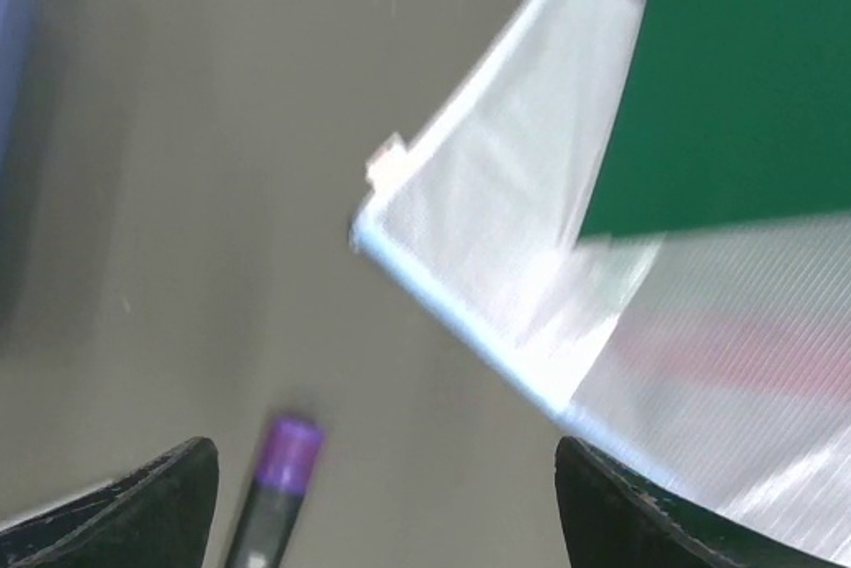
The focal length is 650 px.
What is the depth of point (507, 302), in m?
0.37
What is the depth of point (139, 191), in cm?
30.3
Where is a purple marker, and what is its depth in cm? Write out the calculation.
Position in the image: (290, 450)
Edge pixels: (241, 516), (290, 532)
Apparent size = sqrt((290 - 241)**2 + (532 - 516)**2) = 52 px
Real size ~ 2.5 cm
Distance from the camera = focal length * real size / apparent size = 650 * 2.5 / 52 = 31.2 cm
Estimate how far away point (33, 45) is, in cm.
28.6
